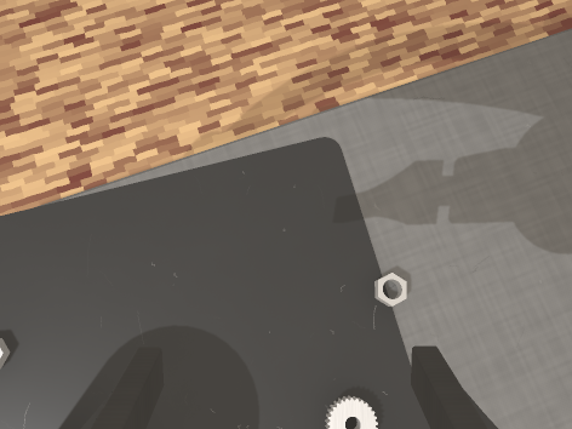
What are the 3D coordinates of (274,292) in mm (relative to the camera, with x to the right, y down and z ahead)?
(-7, 44, 298)

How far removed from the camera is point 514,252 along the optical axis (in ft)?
1.027

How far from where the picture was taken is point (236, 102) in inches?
42.90

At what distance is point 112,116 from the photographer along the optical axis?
1.066 m

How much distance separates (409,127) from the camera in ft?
1.068

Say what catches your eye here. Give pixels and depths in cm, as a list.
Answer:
- nut (400,290): 29.8 cm
- gear (362,425): 27.8 cm

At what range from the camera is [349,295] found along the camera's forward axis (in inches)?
11.84

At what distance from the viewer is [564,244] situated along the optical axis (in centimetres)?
31.6

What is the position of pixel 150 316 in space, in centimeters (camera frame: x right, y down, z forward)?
(-7.6, 5.7, 29.1)

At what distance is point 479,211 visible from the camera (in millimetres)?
317

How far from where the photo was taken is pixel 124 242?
11.75 inches
